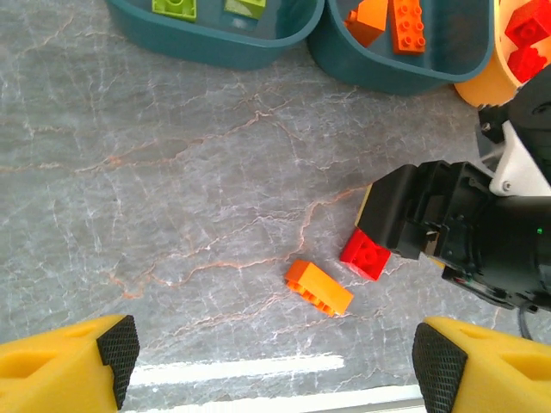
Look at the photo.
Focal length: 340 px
The side of the gripper that the orange brick located at (318, 288) is on is the right.
Compared with the jaws, the teal tray located at (225, 39) is off to the left.
The orange brick located at (318, 288) lies ahead of the gripper tips, along the gripper axis, by 14.3cm.
In the gripper frame, the teal tray located at (225, 39)'s up/down displacement from the approach line is 7.5cm up.
